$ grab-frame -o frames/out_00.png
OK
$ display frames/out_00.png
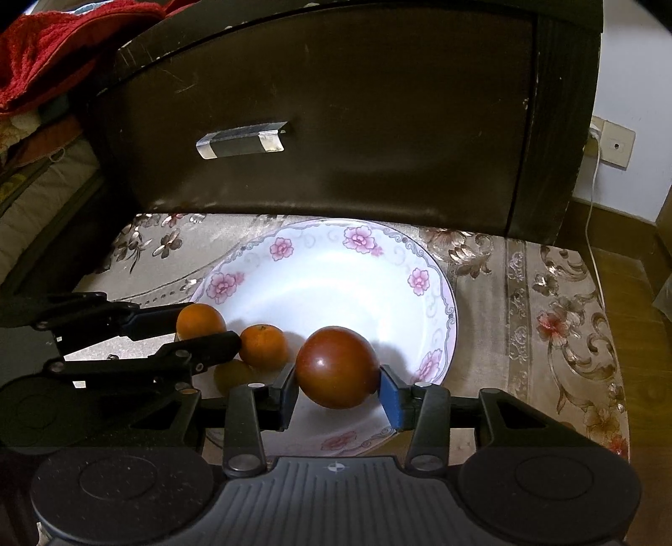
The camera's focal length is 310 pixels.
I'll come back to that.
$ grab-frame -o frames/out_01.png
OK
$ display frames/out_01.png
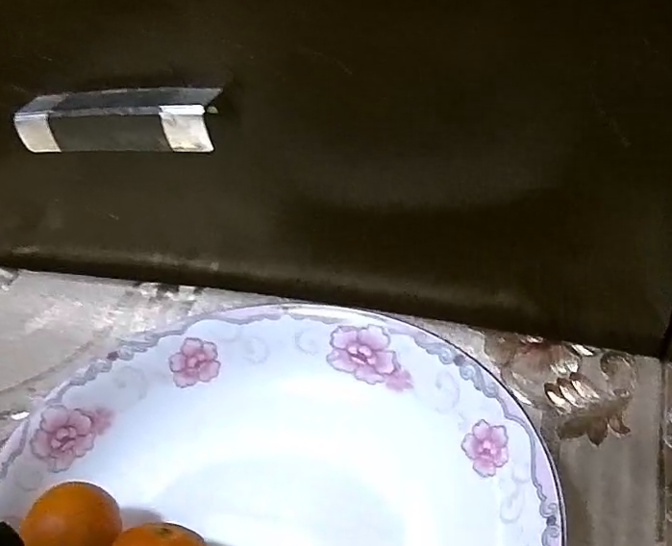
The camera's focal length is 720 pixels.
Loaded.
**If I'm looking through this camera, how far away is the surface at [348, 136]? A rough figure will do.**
10in

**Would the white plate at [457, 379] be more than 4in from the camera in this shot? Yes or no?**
yes

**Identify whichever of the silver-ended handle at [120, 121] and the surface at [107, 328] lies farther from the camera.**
the surface at [107, 328]

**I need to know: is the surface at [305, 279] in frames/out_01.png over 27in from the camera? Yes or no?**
no

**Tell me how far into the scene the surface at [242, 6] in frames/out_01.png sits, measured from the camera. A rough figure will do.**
9in

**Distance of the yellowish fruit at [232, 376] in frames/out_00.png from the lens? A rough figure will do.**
7in

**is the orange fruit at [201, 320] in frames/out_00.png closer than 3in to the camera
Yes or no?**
no

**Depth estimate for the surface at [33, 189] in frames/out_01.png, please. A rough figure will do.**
12in

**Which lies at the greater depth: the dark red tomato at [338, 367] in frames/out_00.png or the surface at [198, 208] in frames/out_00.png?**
the surface at [198, 208] in frames/out_00.png

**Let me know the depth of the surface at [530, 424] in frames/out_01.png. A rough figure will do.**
8in

